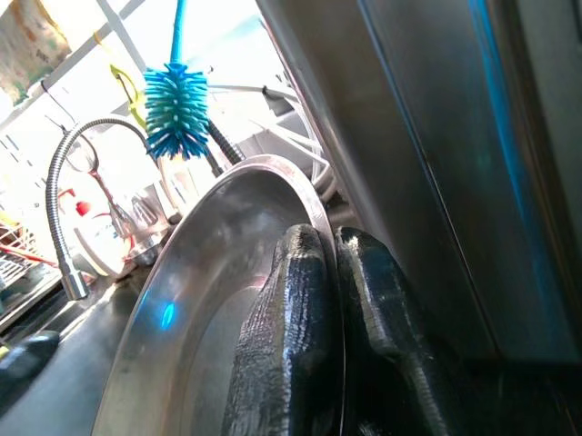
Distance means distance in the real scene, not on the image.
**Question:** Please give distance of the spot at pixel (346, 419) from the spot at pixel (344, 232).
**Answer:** roughly 0.042 meters

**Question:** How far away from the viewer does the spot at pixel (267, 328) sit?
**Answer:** roughly 0.062 meters

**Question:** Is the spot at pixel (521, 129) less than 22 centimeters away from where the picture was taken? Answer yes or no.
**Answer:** yes

